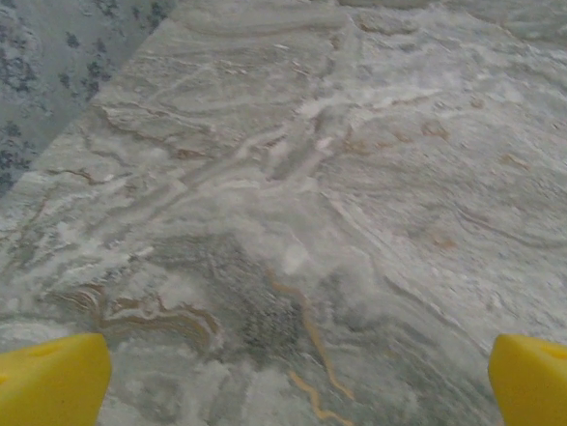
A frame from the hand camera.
Input: What is the distance between the camera and point (149,400), in centimeters? Roughly is fine. Number only.
Output: 14
Input: Find the distance between point (194,317) and the camera. Use centimeters. Roughly is fine. Number only.
Output: 16
Input: When you look at this photo, can you tell me which of the two, point (181,341) or point (448,19), is positioned farther away from the camera that took it?
Output: point (448,19)
Input: When you look at this photo, can you tell me which of the two, point (134,7) or point (202,325), is positioned farther away from the camera that took it?
Output: point (134,7)
Input: Along the viewing direction, how far away is point (201,46), in centimeters? Roughly is fine. Number only.
Output: 30
